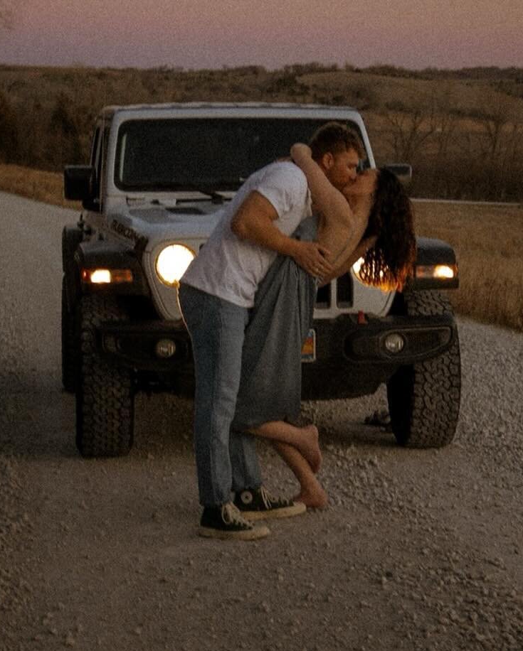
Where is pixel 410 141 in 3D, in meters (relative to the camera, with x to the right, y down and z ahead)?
(8.29, -10.23, 73.38)

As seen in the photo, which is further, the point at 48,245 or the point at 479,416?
the point at 48,245

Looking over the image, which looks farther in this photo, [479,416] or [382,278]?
[479,416]

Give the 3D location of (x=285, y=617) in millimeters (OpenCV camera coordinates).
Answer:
(90, 1049, 4916)

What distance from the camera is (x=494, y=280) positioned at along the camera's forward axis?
17642 mm

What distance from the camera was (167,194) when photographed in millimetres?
8512

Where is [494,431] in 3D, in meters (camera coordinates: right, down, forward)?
(1.45, 0.65, 8.28)

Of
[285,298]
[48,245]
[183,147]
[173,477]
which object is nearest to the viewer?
[285,298]

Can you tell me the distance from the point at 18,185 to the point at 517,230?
58.7 ft

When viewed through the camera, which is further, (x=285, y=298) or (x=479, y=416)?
(x=479, y=416)

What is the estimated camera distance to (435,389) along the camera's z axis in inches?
295

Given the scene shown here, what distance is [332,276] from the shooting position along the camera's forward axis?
230 inches

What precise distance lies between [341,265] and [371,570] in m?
1.28

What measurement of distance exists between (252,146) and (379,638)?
15.1 ft

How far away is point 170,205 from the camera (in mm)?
8361

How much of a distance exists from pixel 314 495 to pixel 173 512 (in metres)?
0.67

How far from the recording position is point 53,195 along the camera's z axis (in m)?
42.2

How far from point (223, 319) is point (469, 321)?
8.85 metres

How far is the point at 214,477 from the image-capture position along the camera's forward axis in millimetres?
5868

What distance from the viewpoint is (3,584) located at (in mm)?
5316

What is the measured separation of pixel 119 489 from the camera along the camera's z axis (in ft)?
22.2

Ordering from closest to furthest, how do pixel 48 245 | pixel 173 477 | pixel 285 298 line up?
pixel 285 298 → pixel 173 477 → pixel 48 245

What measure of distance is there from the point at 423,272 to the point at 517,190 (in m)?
63.4
